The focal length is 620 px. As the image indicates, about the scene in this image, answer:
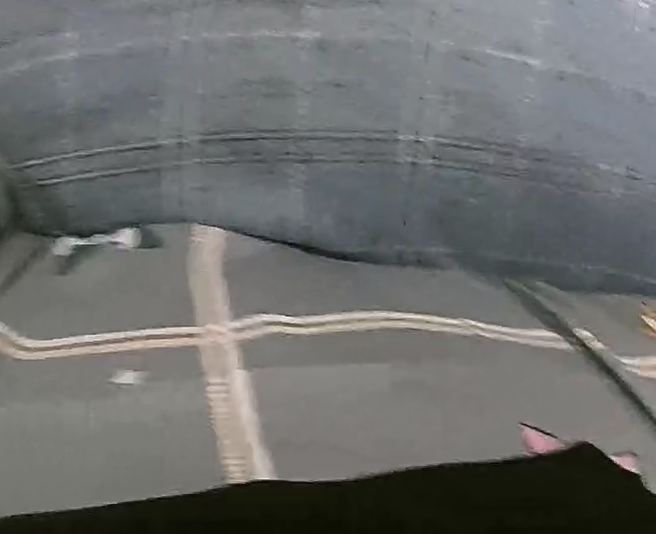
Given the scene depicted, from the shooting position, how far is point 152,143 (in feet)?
1.33

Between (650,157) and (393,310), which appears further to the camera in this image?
(650,157)

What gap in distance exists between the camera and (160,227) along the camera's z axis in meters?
0.41

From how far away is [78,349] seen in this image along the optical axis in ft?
0.98

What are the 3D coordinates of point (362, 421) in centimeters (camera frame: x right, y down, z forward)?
(1.6, 7.1, 27.9)

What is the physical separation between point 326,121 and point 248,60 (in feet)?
0.23

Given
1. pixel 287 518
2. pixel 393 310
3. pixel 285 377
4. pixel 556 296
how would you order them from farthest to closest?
pixel 556 296 > pixel 393 310 > pixel 285 377 > pixel 287 518

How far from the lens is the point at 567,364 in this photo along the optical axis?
13.91 inches

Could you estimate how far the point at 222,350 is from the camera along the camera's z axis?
313mm

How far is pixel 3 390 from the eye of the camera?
0.865ft

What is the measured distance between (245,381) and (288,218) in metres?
0.17

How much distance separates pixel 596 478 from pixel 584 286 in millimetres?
283

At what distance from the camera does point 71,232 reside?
16.20 inches

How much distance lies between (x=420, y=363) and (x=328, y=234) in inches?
5.88

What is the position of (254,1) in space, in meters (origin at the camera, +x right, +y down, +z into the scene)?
(-0.053, -0.185, 0.396)

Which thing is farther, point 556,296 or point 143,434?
point 556,296

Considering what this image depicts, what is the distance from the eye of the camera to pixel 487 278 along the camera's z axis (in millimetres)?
450

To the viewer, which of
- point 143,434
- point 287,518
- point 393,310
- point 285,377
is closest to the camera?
point 287,518

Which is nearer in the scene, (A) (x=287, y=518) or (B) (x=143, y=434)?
(A) (x=287, y=518)

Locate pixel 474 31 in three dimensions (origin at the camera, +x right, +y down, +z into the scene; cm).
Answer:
(9.8, -17.6, 41.8)

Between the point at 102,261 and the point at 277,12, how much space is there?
0.20m

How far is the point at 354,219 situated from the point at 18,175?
244 millimetres

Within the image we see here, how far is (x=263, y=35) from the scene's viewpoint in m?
0.40
